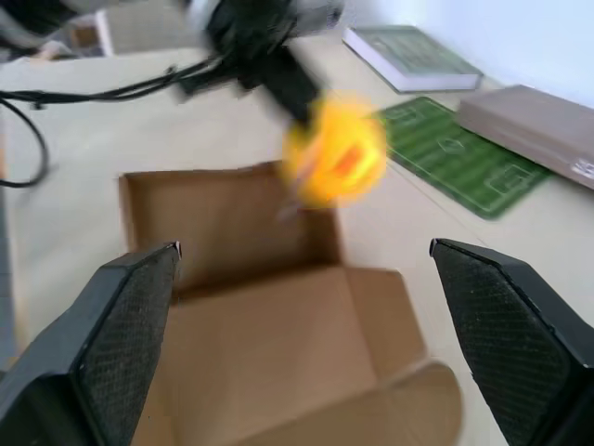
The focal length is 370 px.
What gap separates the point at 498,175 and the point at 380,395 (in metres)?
0.35

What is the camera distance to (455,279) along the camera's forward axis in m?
0.09

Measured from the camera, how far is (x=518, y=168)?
0.48 m

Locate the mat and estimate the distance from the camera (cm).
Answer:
(460, 152), 49.6 cm

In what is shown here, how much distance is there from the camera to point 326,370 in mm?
247

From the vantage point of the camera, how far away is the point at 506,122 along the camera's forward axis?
0.50 m

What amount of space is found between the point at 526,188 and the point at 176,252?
48.1 centimetres

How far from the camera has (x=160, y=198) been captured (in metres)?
0.26

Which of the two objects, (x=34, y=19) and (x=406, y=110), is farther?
(x=406, y=110)

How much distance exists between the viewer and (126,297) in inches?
2.69

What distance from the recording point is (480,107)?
1.705ft

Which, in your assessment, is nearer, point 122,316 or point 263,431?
point 122,316

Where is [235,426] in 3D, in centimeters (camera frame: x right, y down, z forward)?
(-3.4, 12.1, 21.6)

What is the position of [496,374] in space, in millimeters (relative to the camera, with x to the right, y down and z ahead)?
(41, 31, 73)

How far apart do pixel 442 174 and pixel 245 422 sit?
1.203 feet

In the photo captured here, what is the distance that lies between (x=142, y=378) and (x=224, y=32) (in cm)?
19.2

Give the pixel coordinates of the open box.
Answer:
(259, 326)

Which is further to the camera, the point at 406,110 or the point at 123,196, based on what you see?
the point at 406,110

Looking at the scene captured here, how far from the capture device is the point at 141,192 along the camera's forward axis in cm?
25.1
